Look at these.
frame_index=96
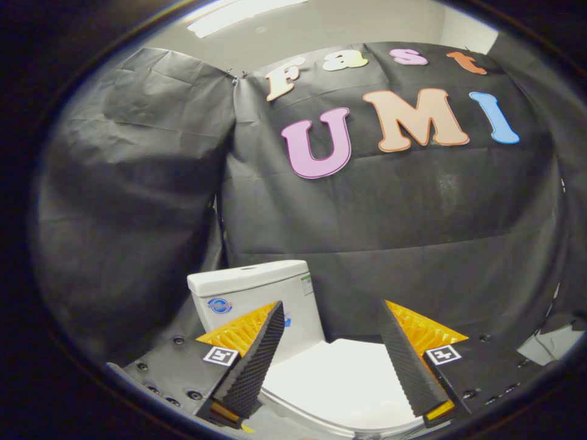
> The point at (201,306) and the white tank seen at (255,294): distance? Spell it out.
twelve centimetres
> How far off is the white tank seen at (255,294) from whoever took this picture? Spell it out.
thirty-nine centimetres
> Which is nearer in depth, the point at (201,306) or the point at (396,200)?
the point at (201,306)
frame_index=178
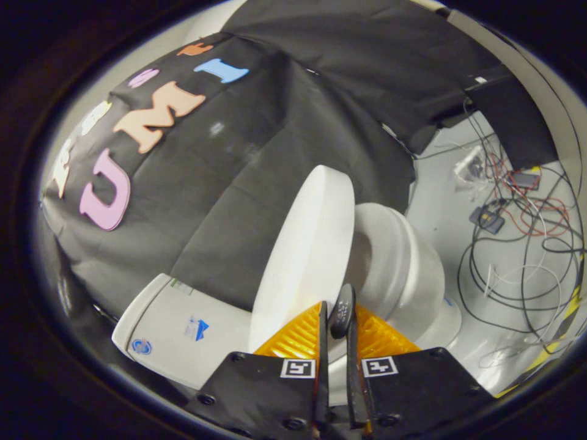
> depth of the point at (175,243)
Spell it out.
fifty-nine centimetres
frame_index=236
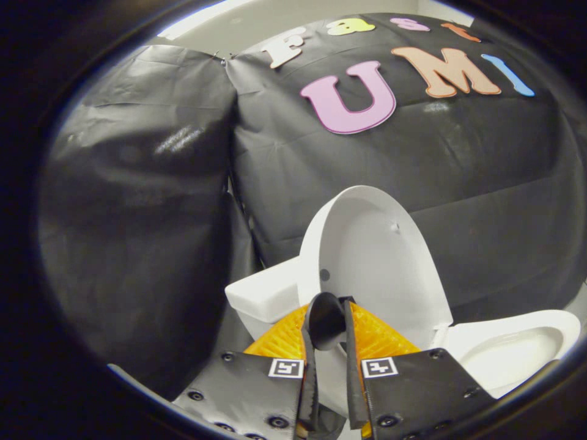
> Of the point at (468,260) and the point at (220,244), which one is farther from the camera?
the point at (220,244)
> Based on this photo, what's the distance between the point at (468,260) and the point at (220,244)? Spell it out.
seventy-six centimetres
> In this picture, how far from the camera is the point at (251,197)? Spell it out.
seventy-five centimetres
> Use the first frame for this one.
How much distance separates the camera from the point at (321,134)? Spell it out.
seventy centimetres
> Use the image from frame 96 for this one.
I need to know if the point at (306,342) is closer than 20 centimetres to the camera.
no
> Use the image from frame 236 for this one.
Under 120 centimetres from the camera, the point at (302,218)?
yes
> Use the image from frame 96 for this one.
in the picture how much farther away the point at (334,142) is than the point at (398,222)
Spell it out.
eleven centimetres
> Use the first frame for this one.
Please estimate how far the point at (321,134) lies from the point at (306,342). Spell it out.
eighty centimetres
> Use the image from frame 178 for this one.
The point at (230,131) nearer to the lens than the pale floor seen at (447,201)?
no
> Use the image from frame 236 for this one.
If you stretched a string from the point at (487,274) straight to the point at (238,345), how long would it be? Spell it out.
seventy-nine centimetres
